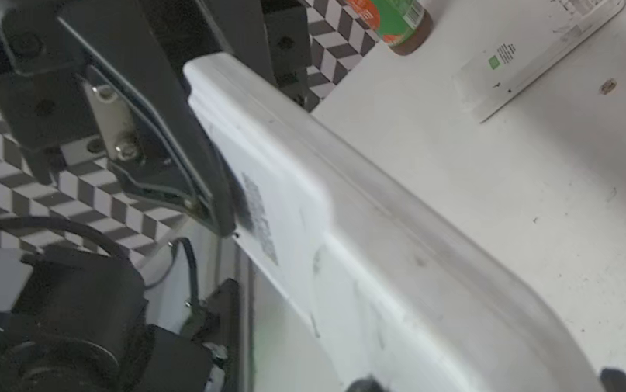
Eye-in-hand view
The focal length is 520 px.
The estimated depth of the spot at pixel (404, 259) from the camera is 3.4 in.
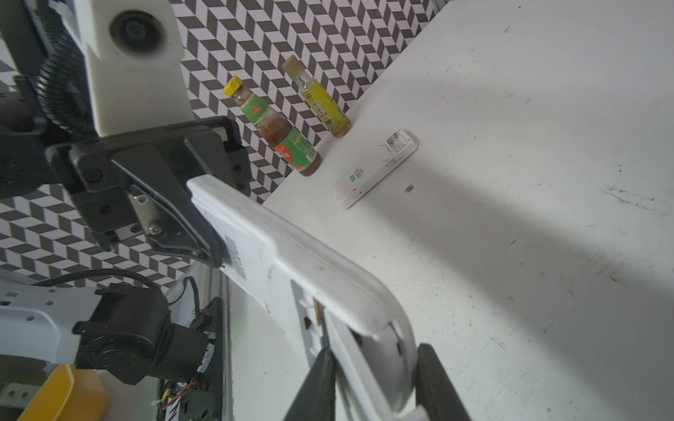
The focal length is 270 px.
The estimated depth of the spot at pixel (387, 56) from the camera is 29.3 in.
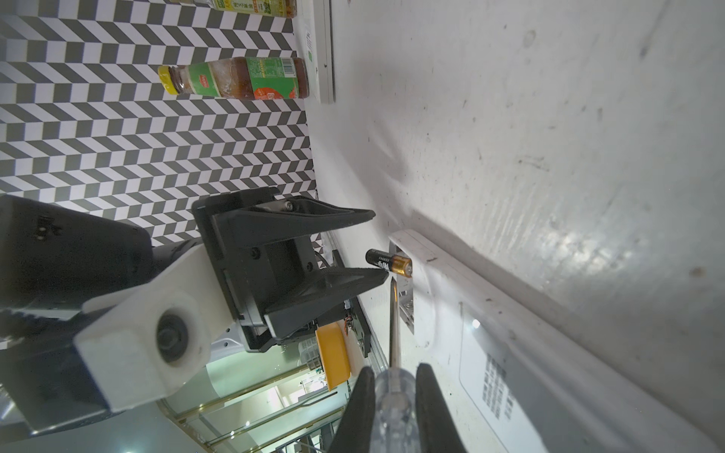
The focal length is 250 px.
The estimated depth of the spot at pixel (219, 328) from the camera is 5.9 in.
